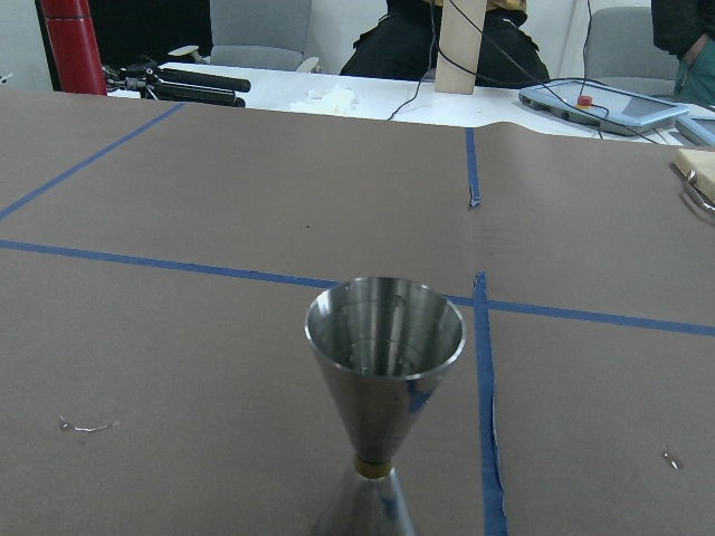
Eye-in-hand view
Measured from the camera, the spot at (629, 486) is 24 centimeters away.
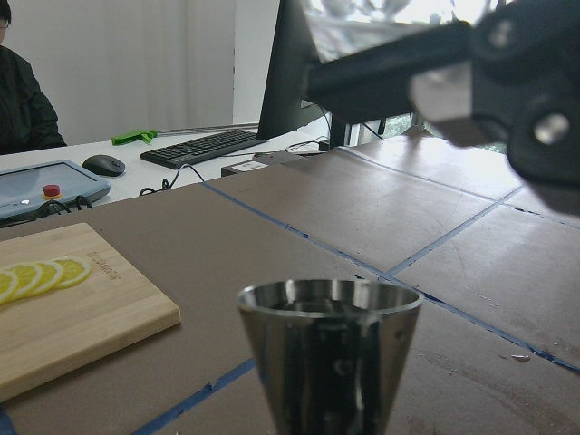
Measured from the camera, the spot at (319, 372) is 9 centimeters away.
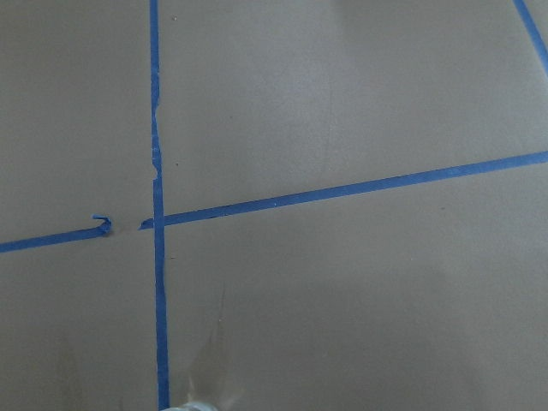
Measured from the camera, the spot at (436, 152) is 37 centimeters away.
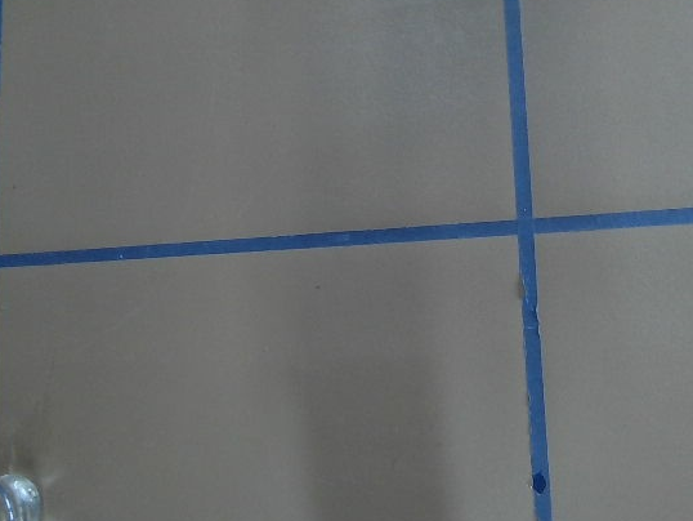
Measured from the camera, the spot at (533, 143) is 39 centimeters away.
